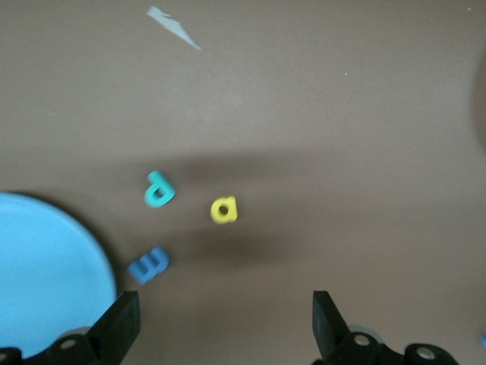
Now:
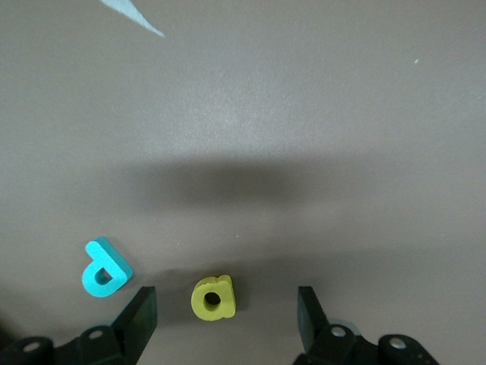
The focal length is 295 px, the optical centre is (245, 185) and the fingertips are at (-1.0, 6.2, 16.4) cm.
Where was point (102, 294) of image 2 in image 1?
[156, 206]
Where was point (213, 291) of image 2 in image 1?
[224, 204]
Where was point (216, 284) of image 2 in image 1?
[226, 201]
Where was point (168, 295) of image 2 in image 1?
[197, 208]
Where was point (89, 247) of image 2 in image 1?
[149, 176]
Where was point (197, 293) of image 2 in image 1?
[215, 205]
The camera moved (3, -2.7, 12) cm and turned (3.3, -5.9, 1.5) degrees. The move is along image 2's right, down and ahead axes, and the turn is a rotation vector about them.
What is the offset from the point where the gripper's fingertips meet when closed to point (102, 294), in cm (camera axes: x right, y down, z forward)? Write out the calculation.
Same point in image 1: (156, 206)
Lens distortion: small
With the camera's turn undone = (156, 206) rotated by (-3.3, 5.9, -1.5) degrees = (189, 224)
Parallax in x = 189 − 102 = 87 px
Pixels from centre = 189 − 245 = -56 px
Depth = (focal length × move right − pixels from centre × move ahead) / parallax = (295 × 3 − (-56) × 12) / 87 = (885 − (-672)) / 87 = 1557 / 87 = 17.9 cm
Right of the camera = (x − centre x) × depth / focal length = (102 − 245) × 17.9 / 295 = -8.7 cm
Down from the camera = (y − centre y) × depth / focal length = (294 − 185) × 17.9 / 295 = 6.6 cm
From the fingertips = (right, down, depth) − fingertips = (-8.7, 6.6, 17.9) − (-1.0, 6.2, 16.4) = (-7.7, 0.4, 1.5) cm
Between the fingers? no
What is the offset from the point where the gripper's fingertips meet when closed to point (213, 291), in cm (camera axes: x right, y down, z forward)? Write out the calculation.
Same point in image 1: (224, 204)
Lens distortion: small
With the camera's turn undone = (224, 204) rotated by (-3.3, 5.9, -1.5) degrees = (255, 221)
Parallax in y = 221 − 291 = -70 px
Pixels from centre = 221 − 185 = 36 px
Depth = (focal length × move down − pixels from centre × move ahead) / parallax = (295 × (-2.7) − 36 × 12) / (-70) = (-796.5 − 432) / (-70) = -1228.5 / (-70) = 17.6 cm
Right of the camera = (x − centre x) × depth / focal length = (213 − 245) × 17.6 / 295 = -1.9 cm
Down from the camera = (y − centre y) × depth / focal length = (291 − 185) × 17.6 / 295 = 6.3 cm
From the fingertips = (right, down, depth) − fingertips = (-1.9, 6.3, 17.6) − (-1.0, 6.2, 16.4) = (-0.9, 0.1, 1.2) cm
Between the fingers? maybe
